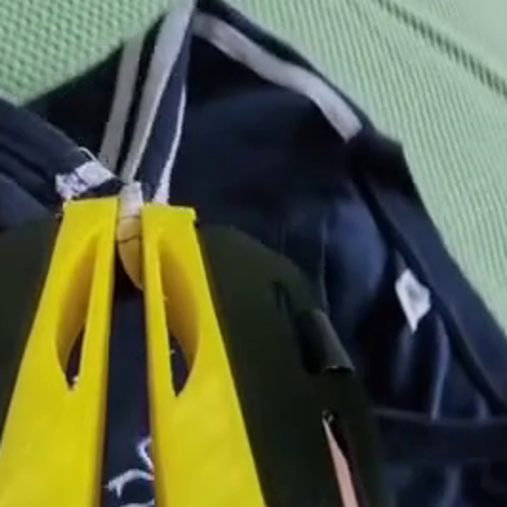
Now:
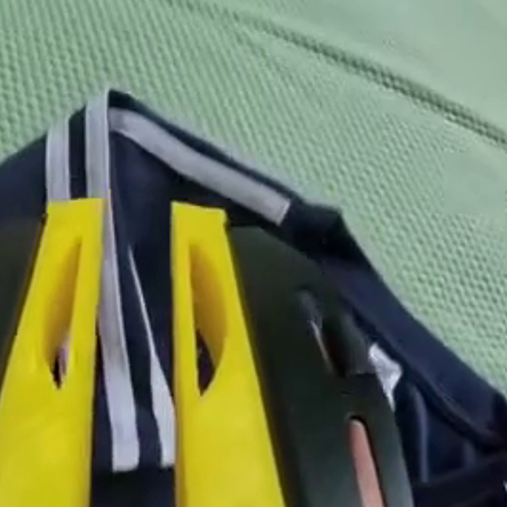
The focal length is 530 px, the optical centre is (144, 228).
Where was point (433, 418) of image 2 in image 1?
[454, 359]
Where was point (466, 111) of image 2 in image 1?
out of view
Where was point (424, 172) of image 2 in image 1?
[486, 147]
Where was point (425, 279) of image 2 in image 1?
[471, 236]
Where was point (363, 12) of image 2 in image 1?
[456, 4]
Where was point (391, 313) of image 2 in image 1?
[432, 249]
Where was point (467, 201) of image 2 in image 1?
out of view
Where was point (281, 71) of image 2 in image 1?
[370, 27]
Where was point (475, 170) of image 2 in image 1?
out of view
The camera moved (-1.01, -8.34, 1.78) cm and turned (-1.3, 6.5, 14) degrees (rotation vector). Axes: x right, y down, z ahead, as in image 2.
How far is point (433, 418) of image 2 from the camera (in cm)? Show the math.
Match in image 1: (454, 359)
Lens distortion: too large to triangulate
Depth by eye ≈ 27.2 cm
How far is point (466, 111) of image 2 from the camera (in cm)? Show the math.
Match in image 1: out of view, so can't triangulate
Depth by eye ≈ 38.6 cm
